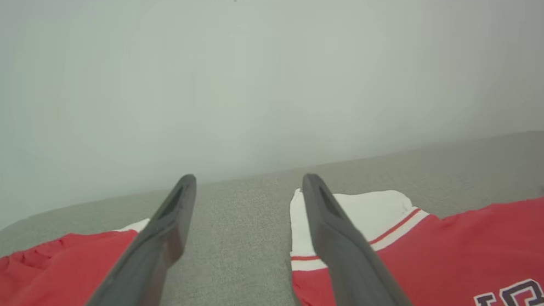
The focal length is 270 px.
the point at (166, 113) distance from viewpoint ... 470 millimeters.
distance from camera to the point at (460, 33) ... 579 millimeters.
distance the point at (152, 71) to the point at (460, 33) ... 608 millimeters.
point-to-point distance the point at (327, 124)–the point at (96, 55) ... 440 millimeters.
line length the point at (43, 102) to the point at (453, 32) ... 776 millimeters.
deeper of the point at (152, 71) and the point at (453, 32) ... The point at (453, 32).
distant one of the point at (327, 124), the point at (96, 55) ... The point at (327, 124).
